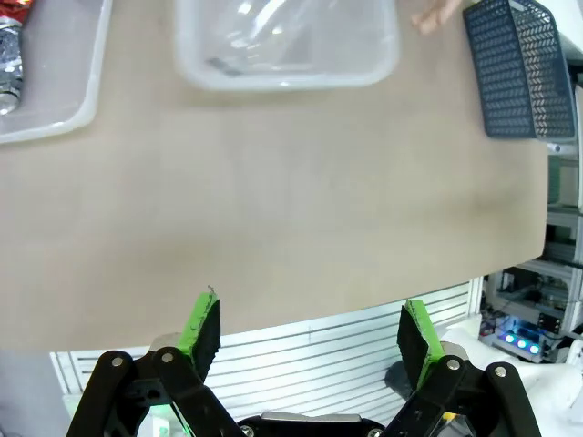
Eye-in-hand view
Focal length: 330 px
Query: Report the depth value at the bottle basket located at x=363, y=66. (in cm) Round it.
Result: Approx. 46 centimetres.
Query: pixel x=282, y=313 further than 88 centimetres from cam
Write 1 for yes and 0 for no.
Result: 0
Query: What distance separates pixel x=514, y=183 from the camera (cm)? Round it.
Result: Approx. 62 centimetres.
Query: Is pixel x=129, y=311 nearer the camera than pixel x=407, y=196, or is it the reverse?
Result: Pixel x=129, y=311.
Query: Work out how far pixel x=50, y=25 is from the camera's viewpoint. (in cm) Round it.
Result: Approx. 30 centimetres.
